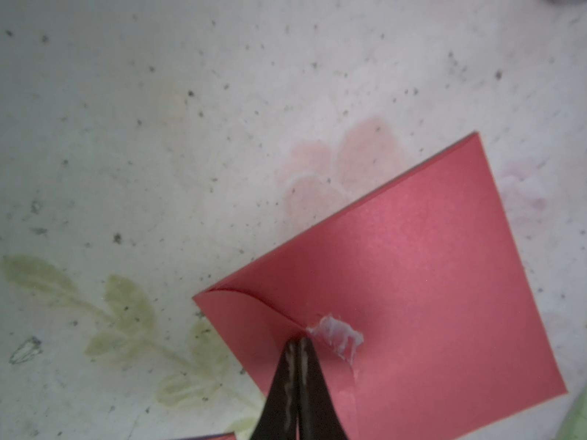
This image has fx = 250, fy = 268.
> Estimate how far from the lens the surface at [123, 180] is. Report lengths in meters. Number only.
0.078
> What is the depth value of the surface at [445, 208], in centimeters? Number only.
8.4
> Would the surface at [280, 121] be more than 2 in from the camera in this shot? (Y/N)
Y
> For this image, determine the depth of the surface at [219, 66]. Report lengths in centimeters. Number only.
7.1
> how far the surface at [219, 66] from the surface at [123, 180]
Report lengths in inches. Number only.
1.7
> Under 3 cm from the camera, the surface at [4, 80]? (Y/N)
N
